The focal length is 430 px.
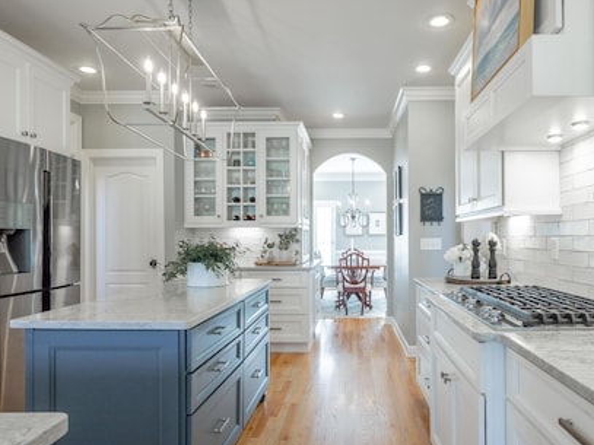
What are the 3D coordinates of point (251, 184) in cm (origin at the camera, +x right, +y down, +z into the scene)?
(-47, -41, 497)

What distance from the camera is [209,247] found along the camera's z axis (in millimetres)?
2717

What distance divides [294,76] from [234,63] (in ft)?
1.85

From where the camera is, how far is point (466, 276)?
269cm

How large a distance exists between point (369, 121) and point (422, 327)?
353 centimetres

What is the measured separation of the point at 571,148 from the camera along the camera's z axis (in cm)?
203

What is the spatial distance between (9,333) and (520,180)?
3018 millimetres

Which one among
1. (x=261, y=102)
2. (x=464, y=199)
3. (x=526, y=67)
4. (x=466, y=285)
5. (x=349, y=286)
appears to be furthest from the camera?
(x=349, y=286)

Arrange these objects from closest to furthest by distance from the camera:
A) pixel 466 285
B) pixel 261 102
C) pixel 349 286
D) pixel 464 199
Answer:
pixel 466 285
pixel 464 199
pixel 261 102
pixel 349 286

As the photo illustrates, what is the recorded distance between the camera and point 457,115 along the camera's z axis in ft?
9.52

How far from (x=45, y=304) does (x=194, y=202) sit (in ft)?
7.04

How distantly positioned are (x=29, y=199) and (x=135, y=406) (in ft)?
6.05

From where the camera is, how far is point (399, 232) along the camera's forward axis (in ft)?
16.6

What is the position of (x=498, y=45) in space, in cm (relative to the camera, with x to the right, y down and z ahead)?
(86, -74, 179)

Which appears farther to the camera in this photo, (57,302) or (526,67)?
(57,302)

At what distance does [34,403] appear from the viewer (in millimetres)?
1737

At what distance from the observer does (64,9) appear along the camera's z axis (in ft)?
10.5

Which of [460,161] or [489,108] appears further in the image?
[460,161]

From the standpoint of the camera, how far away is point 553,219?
216cm

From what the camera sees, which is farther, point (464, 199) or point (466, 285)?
point (464, 199)

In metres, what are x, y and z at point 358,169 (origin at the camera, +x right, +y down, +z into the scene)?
(1.43, -1.17, 9.82)

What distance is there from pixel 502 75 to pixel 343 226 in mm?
8668

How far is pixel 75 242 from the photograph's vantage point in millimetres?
3394
